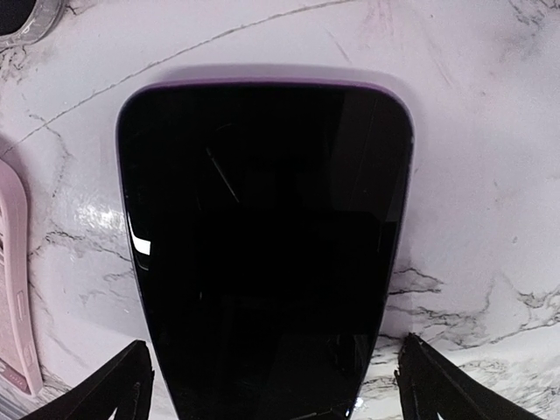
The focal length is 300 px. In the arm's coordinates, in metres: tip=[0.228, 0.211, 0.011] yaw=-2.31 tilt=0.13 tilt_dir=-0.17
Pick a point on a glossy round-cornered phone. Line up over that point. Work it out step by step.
Glossy round-cornered phone: at (262, 245)
Spot straight below the gripper: (276, 360)
Gap right in the image ≈ -0.003 m
Gap up in the image ≈ 0.045 m
Image right, in the arm's axes = (cos(yaw), sin(yaw)) = (cos(-2.31), sin(-2.31)) = (-0.674, -0.739)
Image up, in the arm's axes = (-sin(yaw), cos(yaw)) = (0.739, -0.674)
Move = gap right × image right + gap up × image up = -0.003 × (-0.674, -0.739) + 0.045 × (0.739, -0.674) = (0.035, -0.028) m
Target = tip + move = (0.228, 0.211) + (0.035, -0.028) = (0.263, 0.183) m
Length of the move = √(0.035² + (-0.028)²) = 0.045 m
Lined up already (within 0.02 m)? 0.045 ≥ 0.02, so no
